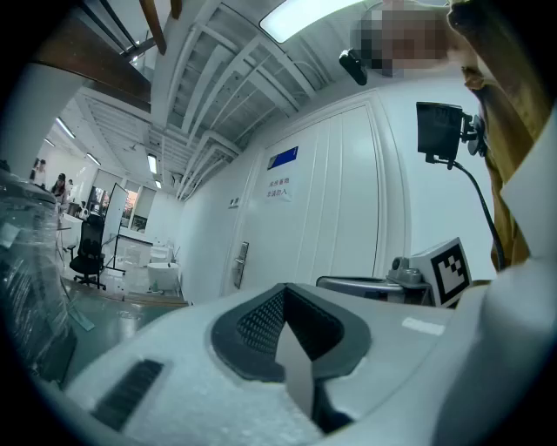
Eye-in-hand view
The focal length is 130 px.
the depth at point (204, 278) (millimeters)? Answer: 1334 mm
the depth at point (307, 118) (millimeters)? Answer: 823 mm
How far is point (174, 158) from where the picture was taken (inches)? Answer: 96.2 in
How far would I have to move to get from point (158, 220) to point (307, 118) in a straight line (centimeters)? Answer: 572.2 cm
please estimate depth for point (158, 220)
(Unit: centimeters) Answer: 388.4 cm
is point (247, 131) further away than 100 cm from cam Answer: Yes
